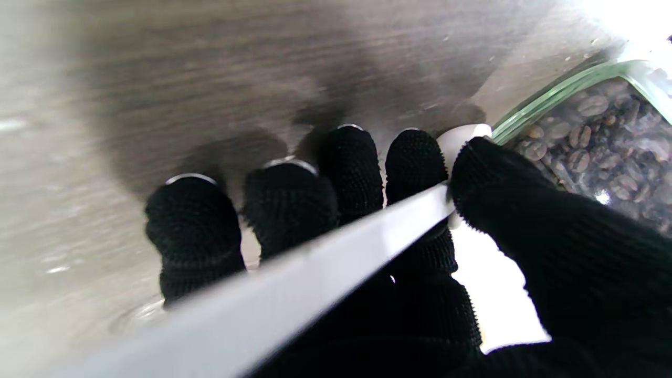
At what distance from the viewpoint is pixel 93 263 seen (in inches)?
3.17

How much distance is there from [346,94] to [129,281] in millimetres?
101

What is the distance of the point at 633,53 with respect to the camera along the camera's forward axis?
0.508 feet

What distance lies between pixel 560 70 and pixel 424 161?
91 millimetres

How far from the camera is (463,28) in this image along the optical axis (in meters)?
0.069

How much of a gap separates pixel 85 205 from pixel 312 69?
0.056 meters

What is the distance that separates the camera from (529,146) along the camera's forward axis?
13.8cm

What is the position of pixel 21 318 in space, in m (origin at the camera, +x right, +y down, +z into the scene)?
(-0.101, 0.041, 0.088)

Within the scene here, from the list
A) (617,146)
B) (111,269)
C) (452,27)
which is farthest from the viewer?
(617,146)

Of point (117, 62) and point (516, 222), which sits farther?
point (516, 222)

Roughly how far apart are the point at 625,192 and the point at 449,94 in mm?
92

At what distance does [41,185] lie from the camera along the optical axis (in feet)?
0.167

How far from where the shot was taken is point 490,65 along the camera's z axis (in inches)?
3.59

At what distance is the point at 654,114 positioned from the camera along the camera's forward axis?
0.115m

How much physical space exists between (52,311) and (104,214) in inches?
2.44

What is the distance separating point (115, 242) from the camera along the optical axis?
77 mm

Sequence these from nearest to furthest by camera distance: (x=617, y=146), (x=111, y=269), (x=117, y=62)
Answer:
(x=117, y=62), (x=111, y=269), (x=617, y=146)

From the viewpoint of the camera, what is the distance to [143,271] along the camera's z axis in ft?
0.330

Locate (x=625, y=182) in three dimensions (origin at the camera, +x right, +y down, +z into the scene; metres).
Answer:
(0.118, -0.001, 0.119)

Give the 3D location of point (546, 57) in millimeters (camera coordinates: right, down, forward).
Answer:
(76, -48, 106)

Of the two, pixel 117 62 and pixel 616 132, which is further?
pixel 616 132

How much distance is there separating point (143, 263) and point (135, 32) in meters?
0.084

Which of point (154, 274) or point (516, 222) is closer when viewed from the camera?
point (516, 222)
